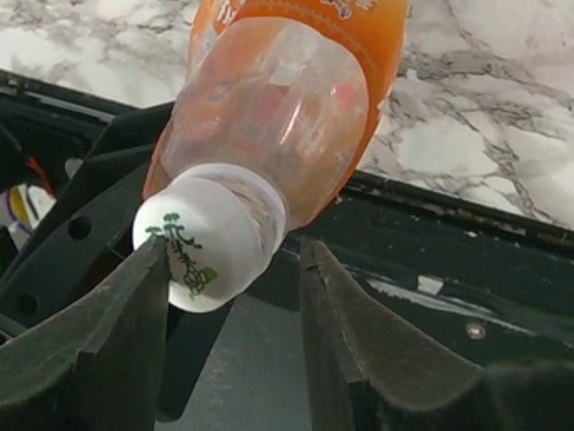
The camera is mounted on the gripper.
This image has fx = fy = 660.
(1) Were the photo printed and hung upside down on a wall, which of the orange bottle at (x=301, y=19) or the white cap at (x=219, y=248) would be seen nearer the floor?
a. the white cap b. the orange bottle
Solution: b
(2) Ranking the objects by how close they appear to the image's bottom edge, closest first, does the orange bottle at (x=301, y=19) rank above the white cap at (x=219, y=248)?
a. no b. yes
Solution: a
